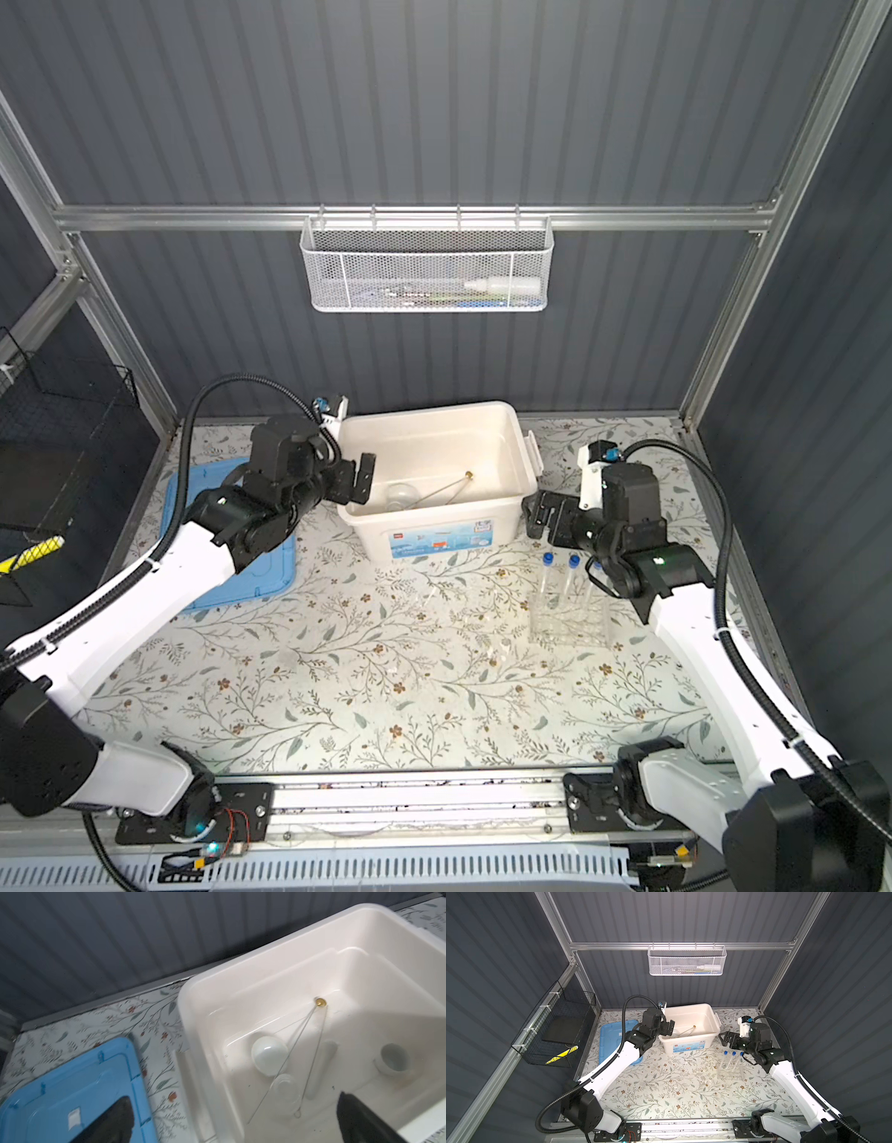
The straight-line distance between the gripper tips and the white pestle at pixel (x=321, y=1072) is 310 millimeters.
